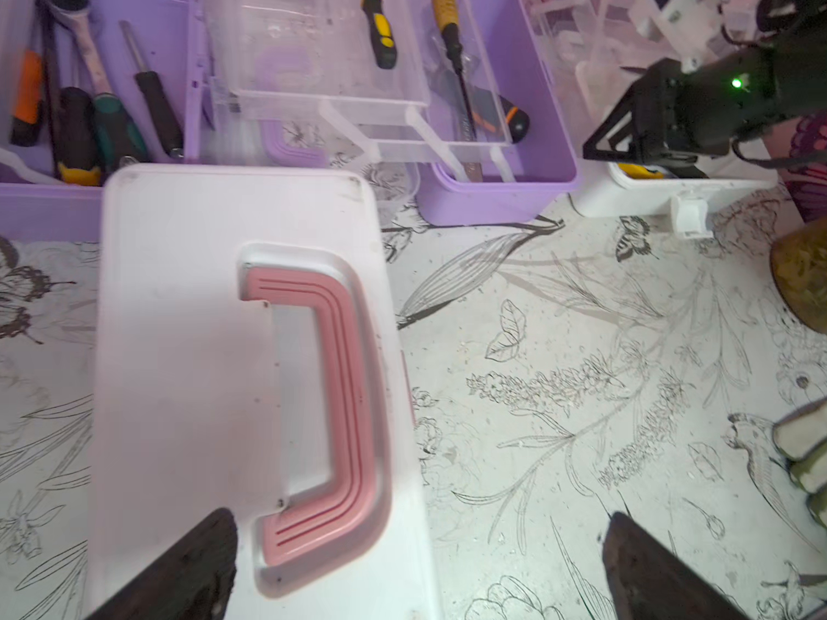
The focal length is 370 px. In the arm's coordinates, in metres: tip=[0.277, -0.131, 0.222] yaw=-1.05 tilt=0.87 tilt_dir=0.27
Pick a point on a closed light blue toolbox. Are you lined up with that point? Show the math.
Closed light blue toolbox: at (184, 342)
Where the gripper would land, going straight down: (368, 504)
Offset right in the image: about -0.089 m
Offset up in the image: about 0.066 m
Image right, in the arm's axes = (cos(yaw), sin(yaw)) = (cos(-1.05), sin(-1.05)) = (0.498, -0.867)
Image up, in the arm's axes = (-sin(yaw), cos(yaw)) = (0.867, 0.498)
Move = offset right * image right + offset up * image up = -0.089 * (0.498, -0.867) + 0.066 * (0.867, 0.498) = (0.013, 0.110) m
New position = tip + move = (0.277, -0.131) + (0.013, 0.110) = (0.290, -0.021) m
Length of the move = sqrt(0.013^2 + 0.110^2) = 0.111 m
Lined up (within 0.02 m)? 0.111 >= 0.02, so no
